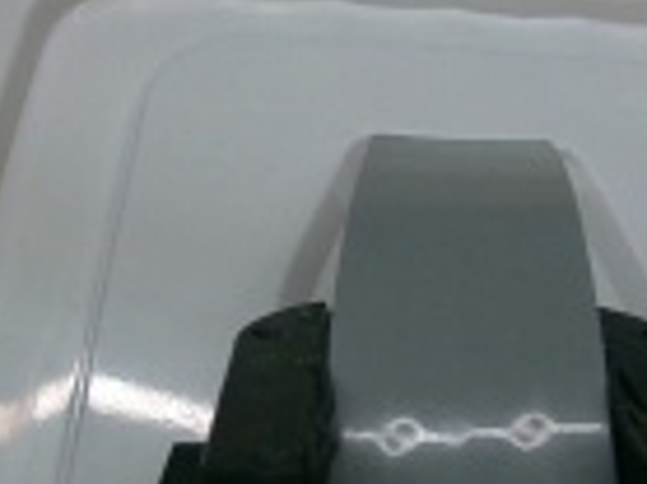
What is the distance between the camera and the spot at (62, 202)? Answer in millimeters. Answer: 182 mm, roughly.
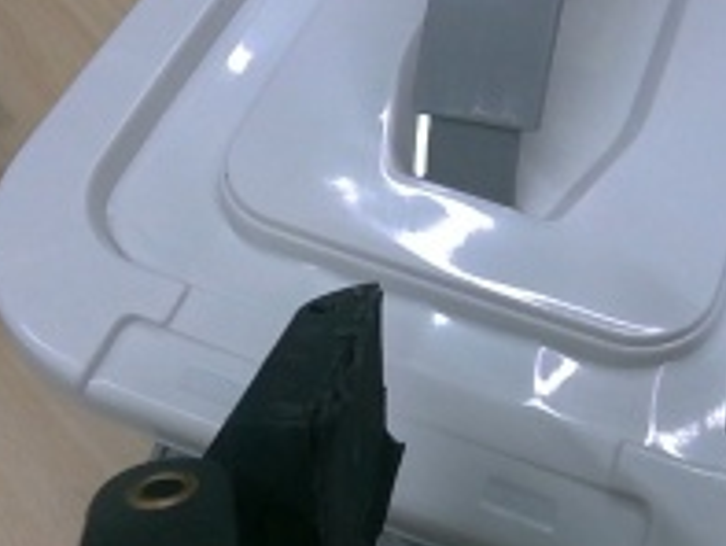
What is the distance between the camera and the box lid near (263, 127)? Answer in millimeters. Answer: 161 mm, roughly.
